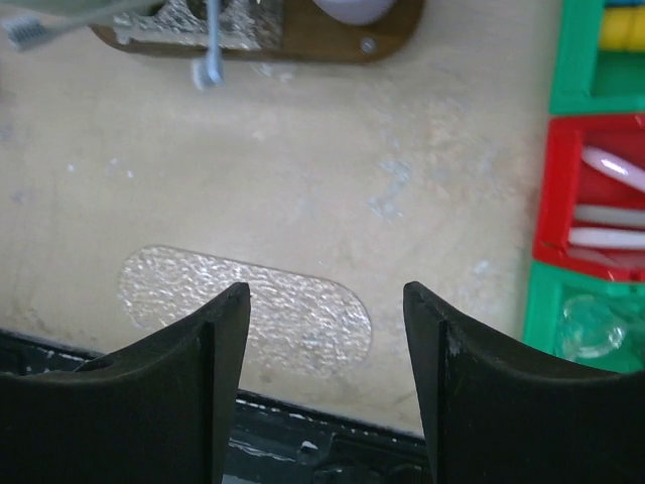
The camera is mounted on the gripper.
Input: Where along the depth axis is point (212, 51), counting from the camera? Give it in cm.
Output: 23.5
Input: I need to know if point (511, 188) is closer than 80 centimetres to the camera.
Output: yes
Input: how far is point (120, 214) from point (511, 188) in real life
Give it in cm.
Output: 40.6
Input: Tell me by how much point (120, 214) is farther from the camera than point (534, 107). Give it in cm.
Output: 9.3
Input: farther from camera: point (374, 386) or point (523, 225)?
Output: point (374, 386)
